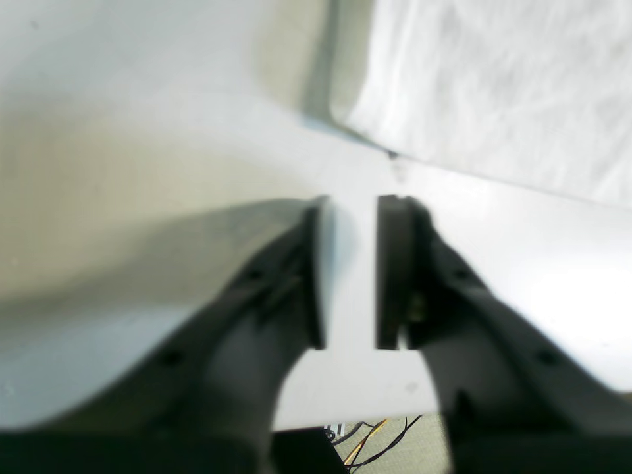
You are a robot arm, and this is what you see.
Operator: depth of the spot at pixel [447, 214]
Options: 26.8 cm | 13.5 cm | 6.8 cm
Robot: 13.5 cm
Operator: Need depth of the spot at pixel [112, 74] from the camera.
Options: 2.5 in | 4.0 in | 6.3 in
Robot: 4.0 in
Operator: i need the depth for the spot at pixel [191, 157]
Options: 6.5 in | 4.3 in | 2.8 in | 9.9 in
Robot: 4.3 in
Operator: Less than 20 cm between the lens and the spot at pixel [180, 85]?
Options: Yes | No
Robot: Yes
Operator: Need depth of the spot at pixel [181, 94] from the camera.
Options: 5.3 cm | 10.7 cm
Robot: 10.7 cm
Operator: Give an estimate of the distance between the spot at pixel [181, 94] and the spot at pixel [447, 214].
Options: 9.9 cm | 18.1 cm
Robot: 9.9 cm
